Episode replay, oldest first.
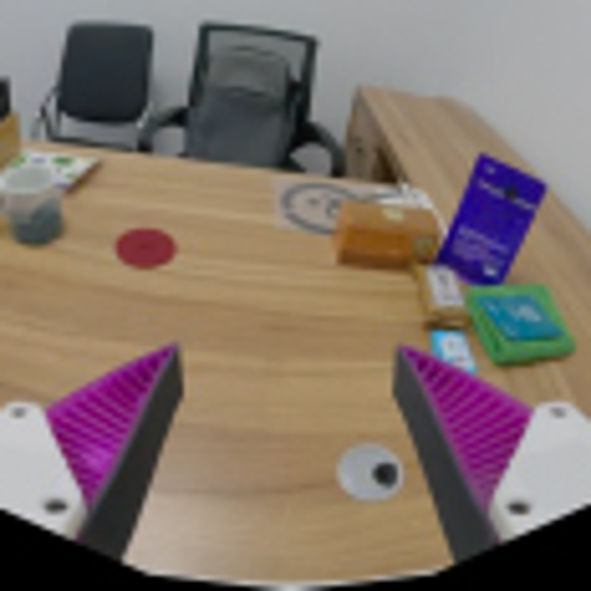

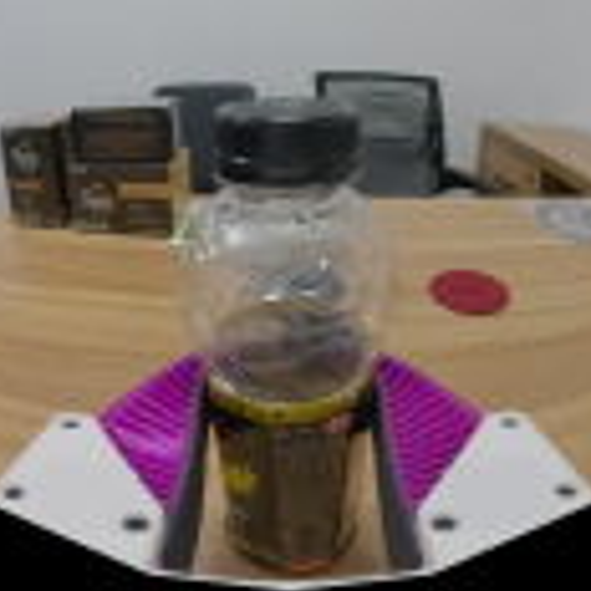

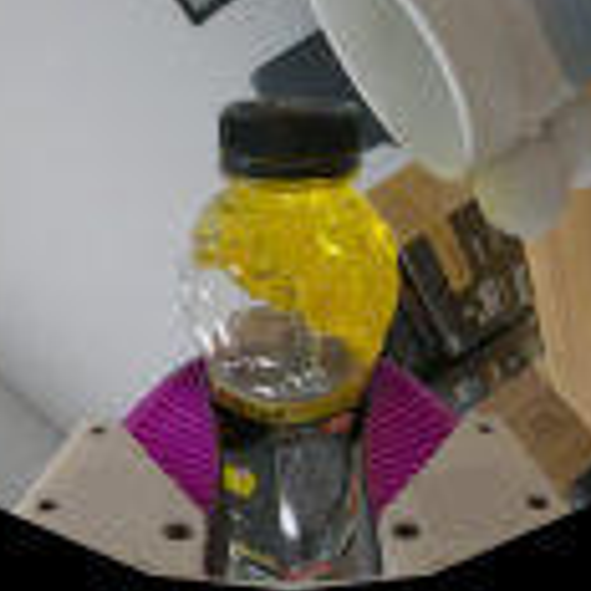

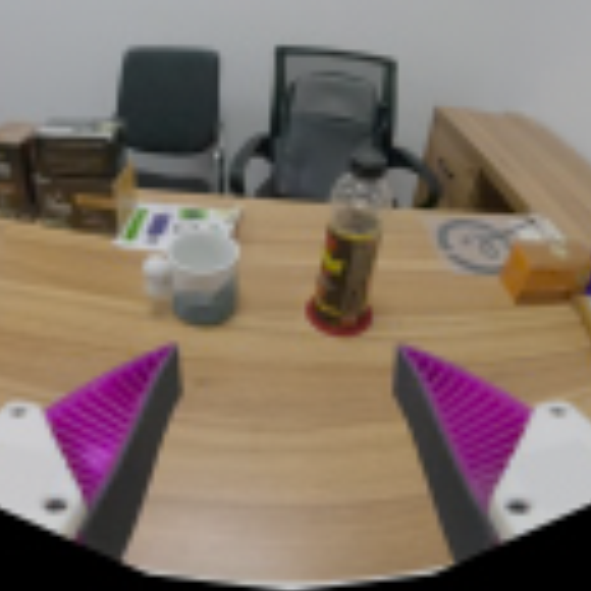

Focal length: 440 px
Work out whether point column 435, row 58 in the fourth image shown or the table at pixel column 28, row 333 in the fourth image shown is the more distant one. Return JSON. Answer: {"answer": "point column 435, row 58 in the fourth image shown"}
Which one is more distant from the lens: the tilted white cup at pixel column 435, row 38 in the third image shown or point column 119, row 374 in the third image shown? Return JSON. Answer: {"answer": "point column 119, row 374 in the third image shown"}
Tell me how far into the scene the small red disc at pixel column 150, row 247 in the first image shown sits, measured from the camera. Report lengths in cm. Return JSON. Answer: {"answer_cm": 62.6}
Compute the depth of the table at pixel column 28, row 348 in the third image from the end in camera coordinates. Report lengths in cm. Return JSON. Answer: {"answer_cm": 34.8}
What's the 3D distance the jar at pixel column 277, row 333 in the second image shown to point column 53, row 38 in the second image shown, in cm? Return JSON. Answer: {"answer_cm": 192.7}
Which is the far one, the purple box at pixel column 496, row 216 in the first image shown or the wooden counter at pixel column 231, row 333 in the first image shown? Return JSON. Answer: {"answer": "purple box"}
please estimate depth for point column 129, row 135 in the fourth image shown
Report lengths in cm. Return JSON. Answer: {"answer_cm": 148.0}
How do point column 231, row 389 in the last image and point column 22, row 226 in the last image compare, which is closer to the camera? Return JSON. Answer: {"answer": "point column 231, row 389 in the last image"}
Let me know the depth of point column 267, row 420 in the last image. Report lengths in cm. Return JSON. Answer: {"answer_cm": 47.2}
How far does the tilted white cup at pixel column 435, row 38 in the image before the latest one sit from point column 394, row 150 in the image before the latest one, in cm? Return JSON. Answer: {"answer_cm": 160.3}
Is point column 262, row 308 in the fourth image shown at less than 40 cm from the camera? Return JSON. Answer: {"answer": false}
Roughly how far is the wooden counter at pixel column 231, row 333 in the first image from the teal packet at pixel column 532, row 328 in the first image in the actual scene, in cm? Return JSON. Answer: {"answer_cm": 41.4}
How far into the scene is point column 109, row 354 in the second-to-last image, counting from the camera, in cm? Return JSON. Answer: {"answer_cm": 184.3}
